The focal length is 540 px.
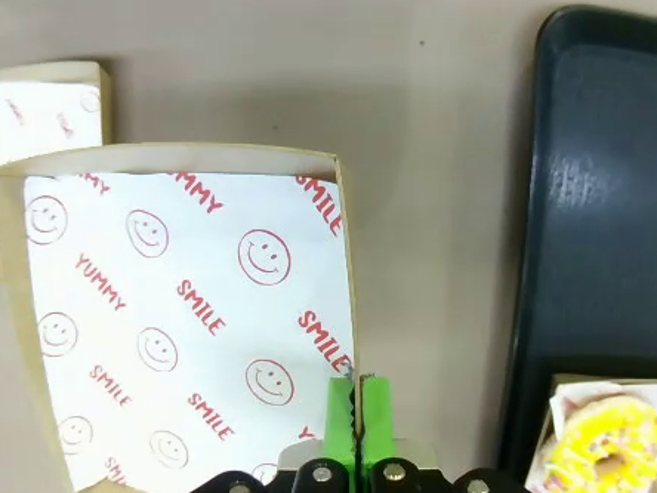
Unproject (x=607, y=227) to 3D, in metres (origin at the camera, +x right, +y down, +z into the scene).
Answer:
(0.173, -0.013, 0.303)

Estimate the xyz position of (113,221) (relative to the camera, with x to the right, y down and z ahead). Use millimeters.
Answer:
(-66, -8, 156)

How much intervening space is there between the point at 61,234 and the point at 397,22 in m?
0.22

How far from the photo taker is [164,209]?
0.493ft

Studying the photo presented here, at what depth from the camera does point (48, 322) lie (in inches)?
6.71

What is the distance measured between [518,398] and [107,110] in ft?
1.08

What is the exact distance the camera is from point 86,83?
31.8 cm

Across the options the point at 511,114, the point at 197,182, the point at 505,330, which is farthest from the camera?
the point at 505,330

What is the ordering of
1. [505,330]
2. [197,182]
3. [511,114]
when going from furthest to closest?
[505,330], [511,114], [197,182]

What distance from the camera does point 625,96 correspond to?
0.28m

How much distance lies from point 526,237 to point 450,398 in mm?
128

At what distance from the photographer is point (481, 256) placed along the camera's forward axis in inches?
12.70

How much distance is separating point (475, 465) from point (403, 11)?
315mm

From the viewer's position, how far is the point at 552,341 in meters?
0.32

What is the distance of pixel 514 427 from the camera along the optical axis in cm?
34.1

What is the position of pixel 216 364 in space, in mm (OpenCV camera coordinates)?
(-34, 36, 158)

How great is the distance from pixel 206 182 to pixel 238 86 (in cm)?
18.7

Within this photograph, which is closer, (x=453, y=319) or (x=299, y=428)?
(x=299, y=428)

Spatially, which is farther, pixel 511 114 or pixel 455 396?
pixel 455 396

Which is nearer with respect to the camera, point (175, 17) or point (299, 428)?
point (299, 428)

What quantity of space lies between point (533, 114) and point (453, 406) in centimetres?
20.1

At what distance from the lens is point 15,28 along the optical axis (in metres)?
0.32

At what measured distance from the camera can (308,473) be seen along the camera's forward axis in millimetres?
105
